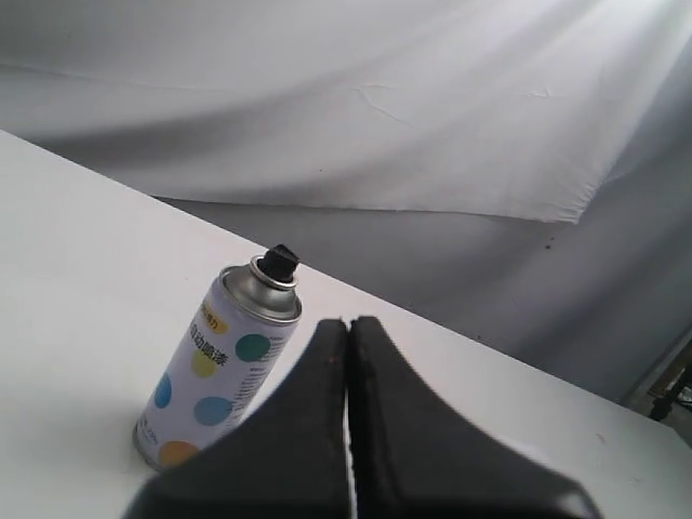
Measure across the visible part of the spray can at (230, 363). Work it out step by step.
Physical size: about 5.7 cm
Endpoints: (184, 337), (263, 381)
Size in the image = sqrt((263 - 184)^2 + (381 - 337)^2) = 90 px
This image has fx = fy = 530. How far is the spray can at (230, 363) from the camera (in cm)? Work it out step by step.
Distance = focal length * physical size / size in the image = 530 * 5.7 / 90 = 33.6 cm
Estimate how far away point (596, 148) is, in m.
0.978
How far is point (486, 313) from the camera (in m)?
1.151
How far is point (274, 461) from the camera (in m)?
0.063
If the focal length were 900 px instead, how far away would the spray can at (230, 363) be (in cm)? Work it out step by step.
Distance = focal length * physical size / size in the image = 900 * 5.7 / 90 = 57.0 cm
